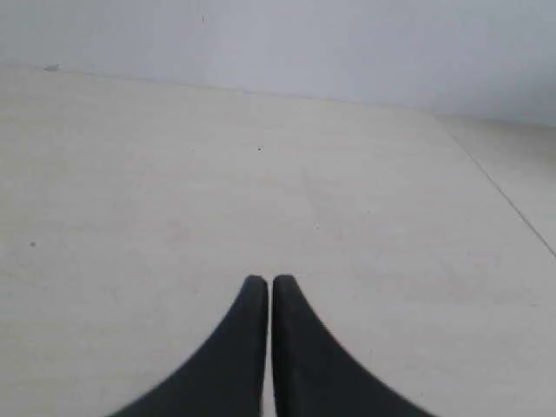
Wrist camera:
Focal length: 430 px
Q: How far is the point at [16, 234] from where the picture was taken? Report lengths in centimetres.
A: 35.0
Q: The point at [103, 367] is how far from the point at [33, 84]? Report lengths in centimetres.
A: 45.7
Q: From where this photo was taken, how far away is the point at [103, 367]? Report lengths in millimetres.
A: 269
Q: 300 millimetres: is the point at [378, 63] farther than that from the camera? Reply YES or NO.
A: YES
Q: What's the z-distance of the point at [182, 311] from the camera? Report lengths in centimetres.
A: 31.3
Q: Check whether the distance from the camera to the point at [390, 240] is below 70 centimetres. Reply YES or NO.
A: YES
